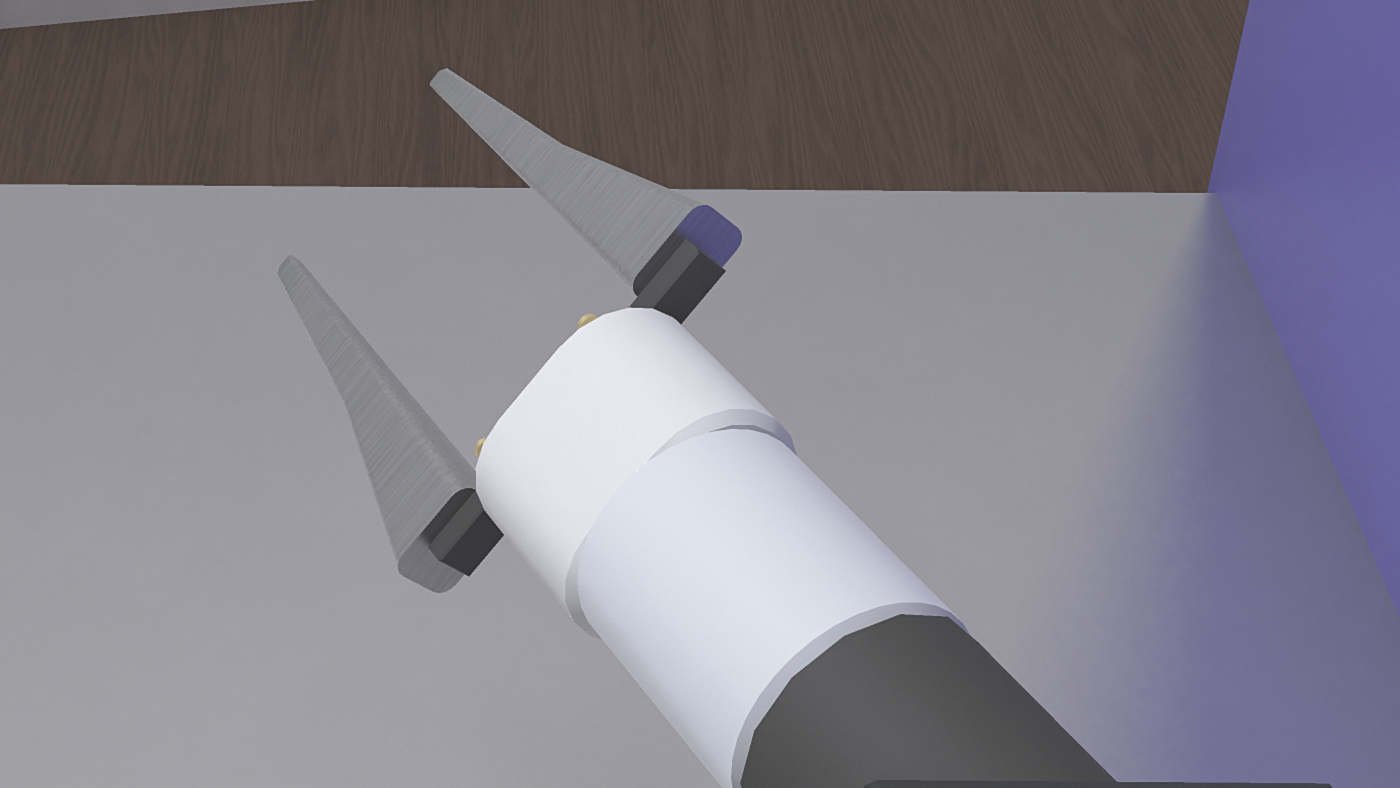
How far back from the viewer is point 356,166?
2.628m

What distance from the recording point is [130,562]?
85.7cm

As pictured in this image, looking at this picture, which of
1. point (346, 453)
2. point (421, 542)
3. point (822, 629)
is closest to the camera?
point (822, 629)

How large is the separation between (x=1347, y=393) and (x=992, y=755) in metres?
0.560

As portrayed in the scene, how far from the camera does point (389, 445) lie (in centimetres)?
54.6

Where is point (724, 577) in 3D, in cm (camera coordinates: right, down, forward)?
(0.4, 3.3, 44.5)

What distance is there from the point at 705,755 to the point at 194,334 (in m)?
0.562

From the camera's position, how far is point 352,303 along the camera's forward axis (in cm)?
98.5

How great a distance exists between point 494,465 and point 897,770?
134mm

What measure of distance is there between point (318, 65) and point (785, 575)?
7.959 feet

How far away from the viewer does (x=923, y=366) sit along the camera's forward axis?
97.3 cm

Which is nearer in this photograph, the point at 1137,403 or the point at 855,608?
the point at 855,608

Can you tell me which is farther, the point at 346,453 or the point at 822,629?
the point at 346,453

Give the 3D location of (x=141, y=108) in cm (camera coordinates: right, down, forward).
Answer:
(-61.7, -31.6, 269.5)

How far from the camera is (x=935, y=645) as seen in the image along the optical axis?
426mm

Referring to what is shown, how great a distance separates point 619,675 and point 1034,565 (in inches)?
6.38

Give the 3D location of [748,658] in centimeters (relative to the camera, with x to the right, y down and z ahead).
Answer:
(0.9, 4.7, 43.3)

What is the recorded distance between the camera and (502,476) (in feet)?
1.650

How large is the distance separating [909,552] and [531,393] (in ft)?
1.311

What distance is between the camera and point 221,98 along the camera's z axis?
8.927 feet

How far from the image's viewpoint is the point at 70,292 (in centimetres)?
98.0

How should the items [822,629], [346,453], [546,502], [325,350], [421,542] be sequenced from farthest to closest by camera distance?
[346,453] > [325,350] > [421,542] > [546,502] > [822,629]
